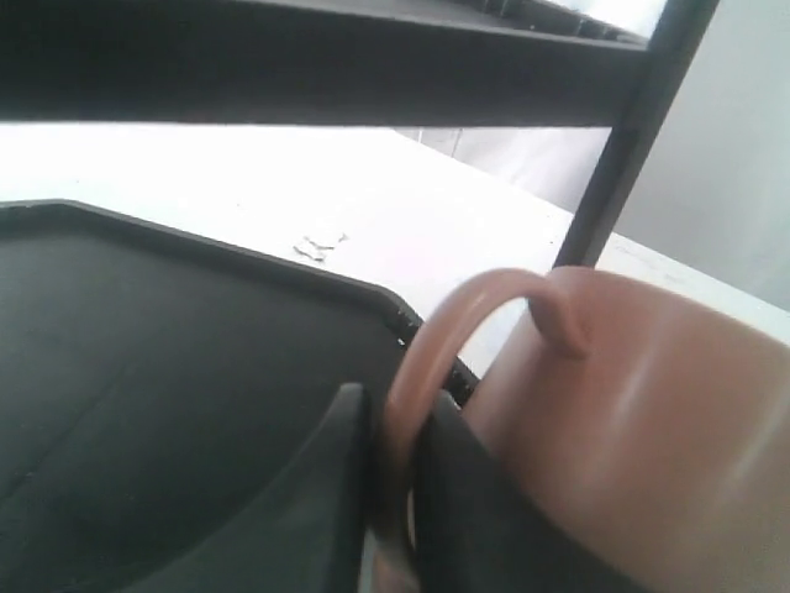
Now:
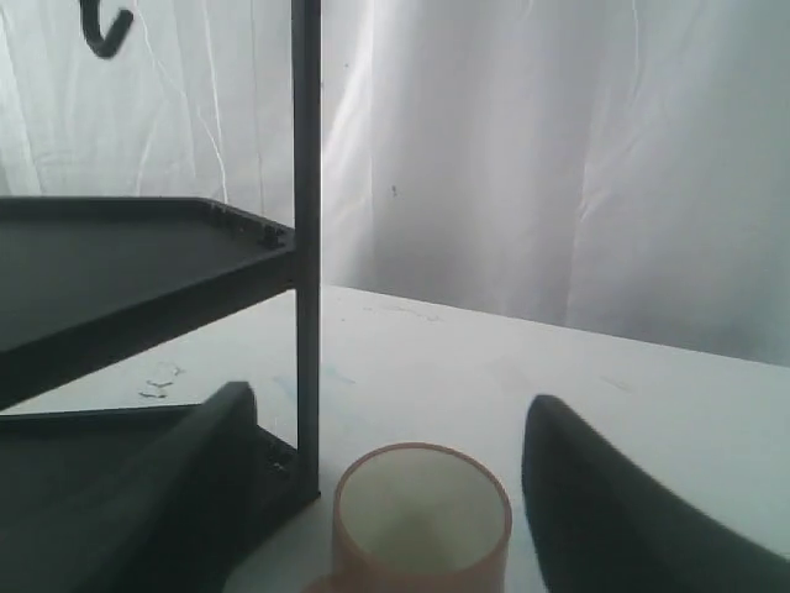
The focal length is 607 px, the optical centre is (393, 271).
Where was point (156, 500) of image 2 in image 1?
on the gripper
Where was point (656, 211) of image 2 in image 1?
out of view
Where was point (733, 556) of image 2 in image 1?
on the gripper
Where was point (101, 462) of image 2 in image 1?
[225, 311]
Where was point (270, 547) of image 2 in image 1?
hidden
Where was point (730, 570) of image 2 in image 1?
on the gripper
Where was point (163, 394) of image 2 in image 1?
[321, 257]
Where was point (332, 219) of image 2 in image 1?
hidden
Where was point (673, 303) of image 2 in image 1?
out of view
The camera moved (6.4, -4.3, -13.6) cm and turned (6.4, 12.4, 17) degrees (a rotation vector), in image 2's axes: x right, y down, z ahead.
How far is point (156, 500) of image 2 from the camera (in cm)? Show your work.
Same point in image 1: it moves with the camera, so can't triangulate
Depth by eye: about 7.5 cm
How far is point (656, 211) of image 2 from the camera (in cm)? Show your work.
Same point in image 1: out of view, so can't triangulate
Depth by eye: about 63.4 cm
